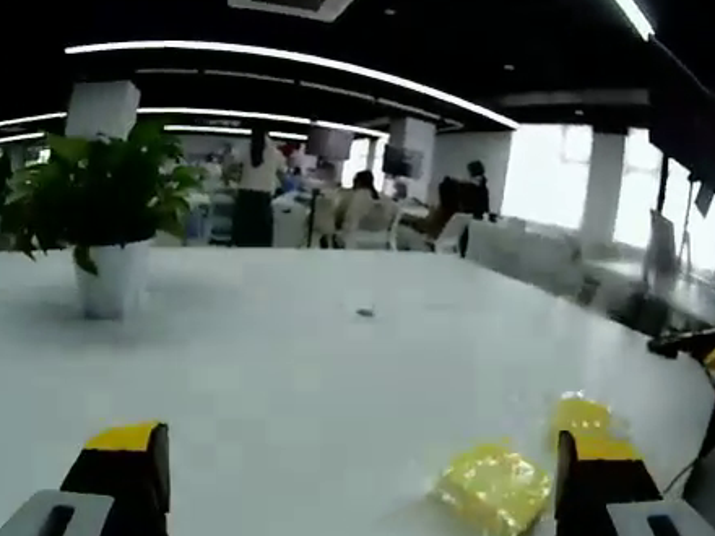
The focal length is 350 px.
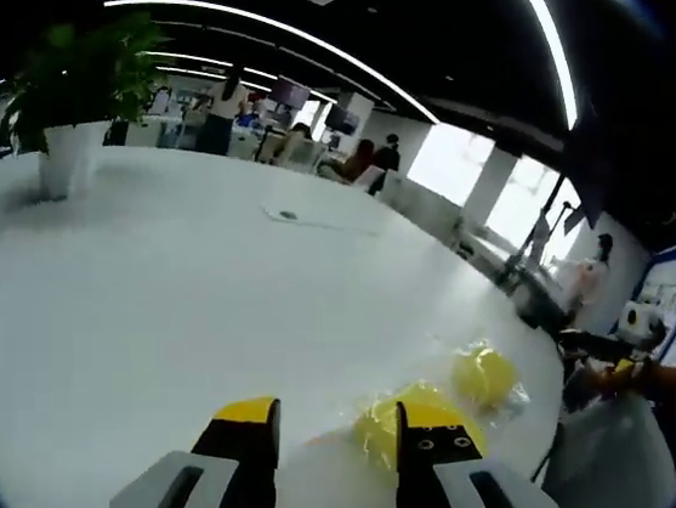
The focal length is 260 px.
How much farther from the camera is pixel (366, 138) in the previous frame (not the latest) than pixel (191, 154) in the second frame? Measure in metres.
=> 5.08 m
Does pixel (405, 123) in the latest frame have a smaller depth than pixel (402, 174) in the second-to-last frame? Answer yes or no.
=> no
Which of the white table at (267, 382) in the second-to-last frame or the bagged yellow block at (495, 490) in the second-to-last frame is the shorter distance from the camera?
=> the bagged yellow block
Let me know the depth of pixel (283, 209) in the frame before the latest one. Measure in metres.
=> 3.12 m
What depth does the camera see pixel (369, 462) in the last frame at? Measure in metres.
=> 0.13 m
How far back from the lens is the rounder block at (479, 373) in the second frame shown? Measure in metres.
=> 0.22 m
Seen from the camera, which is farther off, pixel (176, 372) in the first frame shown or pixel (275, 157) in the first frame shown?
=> pixel (275, 157) in the first frame shown
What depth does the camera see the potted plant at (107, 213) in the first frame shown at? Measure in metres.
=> 0.41 m
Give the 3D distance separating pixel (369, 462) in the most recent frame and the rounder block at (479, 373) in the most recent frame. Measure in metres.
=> 0.15 m
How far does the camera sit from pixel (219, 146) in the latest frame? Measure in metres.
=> 2.26 m
